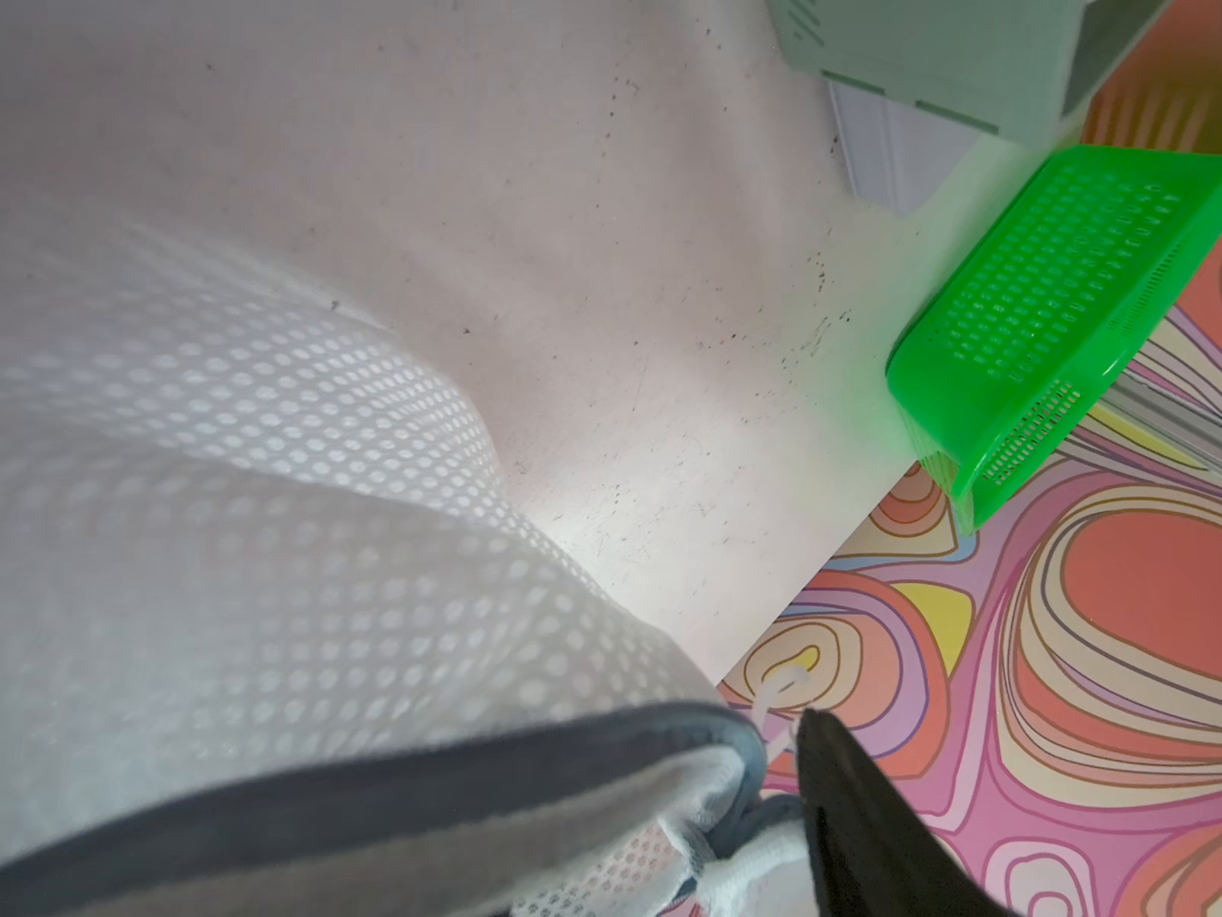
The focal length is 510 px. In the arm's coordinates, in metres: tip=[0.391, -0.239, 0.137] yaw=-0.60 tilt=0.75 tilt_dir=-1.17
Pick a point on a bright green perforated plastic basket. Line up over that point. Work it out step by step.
Bright green perforated plastic basket: pixel (1058, 294)
Where the gripper would land: (420, 382)
Gap right in the picture ≈ 0.346 m
Gap up in the picture ≈ -0.071 m, after correcting for the viewing angle (in raw pixels, the point is above the landing spot)
Picture right, in the arm's axes = (cos(yaw), sin(yaw)) = (cos(-0.60), sin(-0.60)) = (0.825, -0.565)
Picture up, in the arm's axes = (-sin(yaw), cos(yaw)) = (0.565, 0.825)
Move = gap right × picture right + gap up × picture up = 0.346 × (0.825, -0.565) + (-0.071) × (0.565, 0.825) = (0.245, -0.254) m
Target = tip + move = (0.391, -0.239) + (0.245, -0.254) = (0.636, -0.493) m
Distance to move = √(0.245² + (-0.254)²) = 0.353 m
Lined up before moving (within 0.02 m)? 0.353 ≥ 0.02, so no
